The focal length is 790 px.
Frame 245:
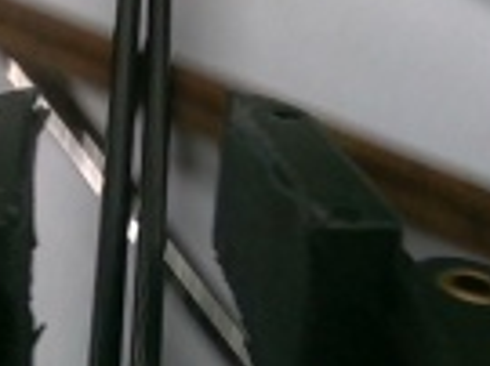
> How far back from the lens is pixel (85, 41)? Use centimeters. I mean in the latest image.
~15.2 cm
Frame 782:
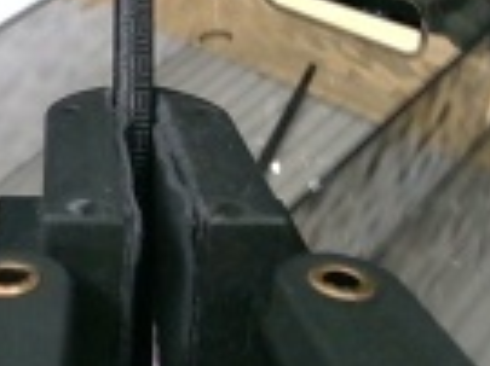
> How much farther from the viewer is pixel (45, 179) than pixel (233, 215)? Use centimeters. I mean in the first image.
~6.3 cm
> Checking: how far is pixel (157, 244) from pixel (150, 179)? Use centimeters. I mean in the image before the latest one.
~1.1 cm
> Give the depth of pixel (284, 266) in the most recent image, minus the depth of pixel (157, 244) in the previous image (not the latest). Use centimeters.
-5.2 cm
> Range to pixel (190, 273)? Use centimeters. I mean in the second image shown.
~7.6 cm
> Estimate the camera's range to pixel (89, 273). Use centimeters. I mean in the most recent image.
~7.3 cm
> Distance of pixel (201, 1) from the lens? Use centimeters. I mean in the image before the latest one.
~17.5 cm
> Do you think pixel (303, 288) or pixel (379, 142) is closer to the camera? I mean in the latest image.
pixel (303, 288)
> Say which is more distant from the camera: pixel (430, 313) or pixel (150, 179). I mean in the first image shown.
pixel (150, 179)
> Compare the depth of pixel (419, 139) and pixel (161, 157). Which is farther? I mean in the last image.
pixel (419, 139)
